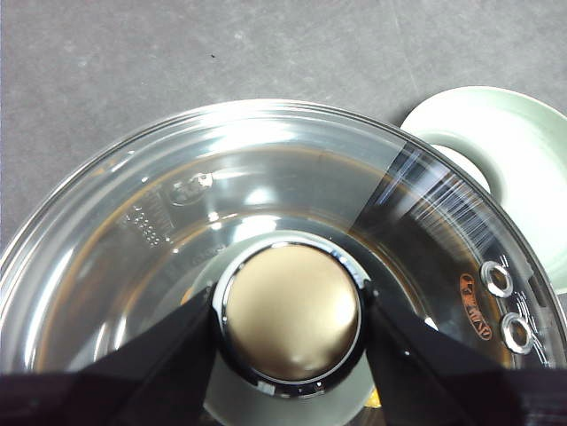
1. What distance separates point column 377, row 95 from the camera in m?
Around 0.406 m.
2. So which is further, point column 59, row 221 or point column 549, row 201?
I'd go with point column 549, row 201.
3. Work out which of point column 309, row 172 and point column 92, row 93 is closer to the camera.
It looks like point column 309, row 172 is nearer.
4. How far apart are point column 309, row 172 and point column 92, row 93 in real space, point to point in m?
Best guess: 0.264 m.
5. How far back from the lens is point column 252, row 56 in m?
Point column 252, row 56 sits about 0.415 m away.
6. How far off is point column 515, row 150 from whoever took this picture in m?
About 0.384 m from the camera.
